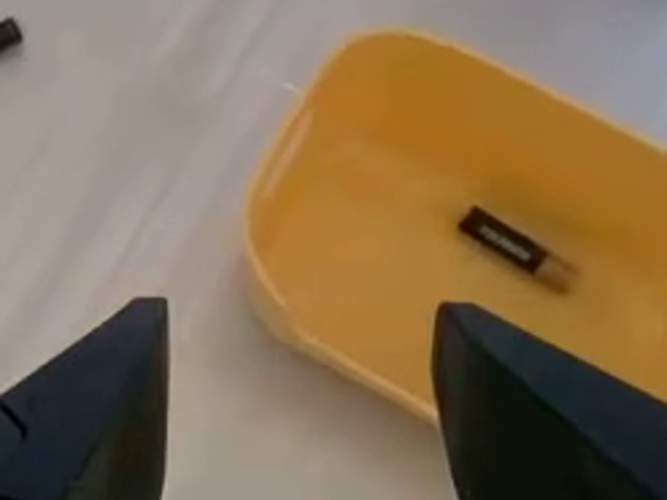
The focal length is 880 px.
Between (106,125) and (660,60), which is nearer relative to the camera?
(106,125)

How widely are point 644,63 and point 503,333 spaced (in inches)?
12.30

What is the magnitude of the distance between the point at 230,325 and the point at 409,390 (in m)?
0.062

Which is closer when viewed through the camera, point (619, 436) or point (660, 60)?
point (619, 436)

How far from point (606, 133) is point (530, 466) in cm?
22.1

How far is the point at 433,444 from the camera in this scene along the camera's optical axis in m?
0.297

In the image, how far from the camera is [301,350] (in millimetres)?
282

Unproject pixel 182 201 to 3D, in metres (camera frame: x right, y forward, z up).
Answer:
(-0.055, 0.310, 0.017)

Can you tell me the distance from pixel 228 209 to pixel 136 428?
0.229 meters

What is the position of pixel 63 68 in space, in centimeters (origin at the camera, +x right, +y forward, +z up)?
(-10.3, 31.9, 6.9)

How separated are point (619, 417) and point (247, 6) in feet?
0.974

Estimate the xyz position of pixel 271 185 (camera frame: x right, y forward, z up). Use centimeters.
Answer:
(-2.0, 27.2, 2.0)

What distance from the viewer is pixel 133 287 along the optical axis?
0.294 m

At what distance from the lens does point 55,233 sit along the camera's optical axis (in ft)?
0.967

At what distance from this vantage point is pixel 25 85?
31.3cm

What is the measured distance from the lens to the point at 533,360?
0.299ft

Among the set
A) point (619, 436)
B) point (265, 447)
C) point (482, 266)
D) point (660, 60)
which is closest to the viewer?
point (619, 436)

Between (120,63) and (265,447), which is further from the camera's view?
(120,63)

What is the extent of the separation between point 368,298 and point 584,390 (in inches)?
8.76

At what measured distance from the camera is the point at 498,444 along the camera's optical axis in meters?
0.091

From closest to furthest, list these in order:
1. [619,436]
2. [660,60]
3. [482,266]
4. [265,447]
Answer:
1. [619,436]
2. [265,447]
3. [482,266]
4. [660,60]

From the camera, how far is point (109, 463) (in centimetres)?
7.6

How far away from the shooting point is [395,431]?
0.973ft
